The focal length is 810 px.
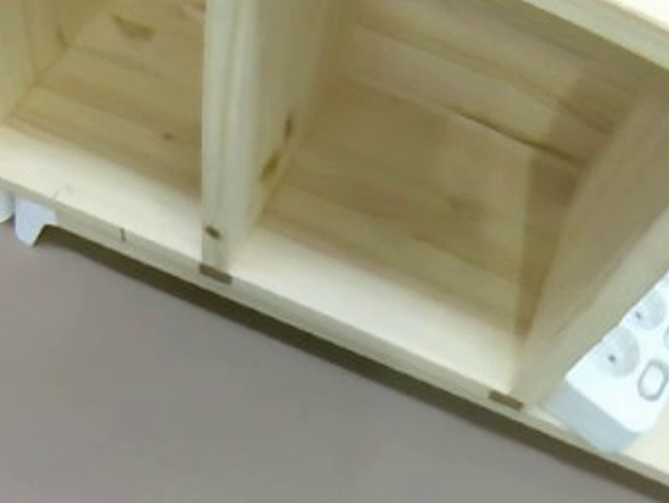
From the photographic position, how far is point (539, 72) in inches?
19.80

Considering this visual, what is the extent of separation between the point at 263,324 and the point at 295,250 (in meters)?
0.072

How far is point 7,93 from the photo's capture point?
1.665 ft

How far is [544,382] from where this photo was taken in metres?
0.440

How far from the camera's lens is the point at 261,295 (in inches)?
19.16

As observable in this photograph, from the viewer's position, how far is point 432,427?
519mm

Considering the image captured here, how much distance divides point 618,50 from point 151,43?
1.042 feet

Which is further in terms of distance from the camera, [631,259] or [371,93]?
[371,93]

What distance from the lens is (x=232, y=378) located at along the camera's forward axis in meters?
0.519

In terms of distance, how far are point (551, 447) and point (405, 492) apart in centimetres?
10.8

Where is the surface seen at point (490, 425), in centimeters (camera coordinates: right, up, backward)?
(10.3, -11.5, -52.5)

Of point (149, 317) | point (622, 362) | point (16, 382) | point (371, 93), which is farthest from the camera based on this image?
point (371, 93)

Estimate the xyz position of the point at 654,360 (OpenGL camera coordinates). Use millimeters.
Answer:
(195, -63, -469)

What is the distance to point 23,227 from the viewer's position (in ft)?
1.763

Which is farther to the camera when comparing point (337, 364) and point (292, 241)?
point (337, 364)

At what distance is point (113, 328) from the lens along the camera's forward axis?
1.722 ft

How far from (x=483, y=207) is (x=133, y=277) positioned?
23.9 centimetres

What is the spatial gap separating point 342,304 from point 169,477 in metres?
0.150

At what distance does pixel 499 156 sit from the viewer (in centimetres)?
55.5

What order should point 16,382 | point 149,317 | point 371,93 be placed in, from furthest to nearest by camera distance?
point 371,93 → point 149,317 → point 16,382

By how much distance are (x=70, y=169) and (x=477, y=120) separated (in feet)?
0.895

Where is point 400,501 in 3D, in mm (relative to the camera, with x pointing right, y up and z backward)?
(40, -155, -490)
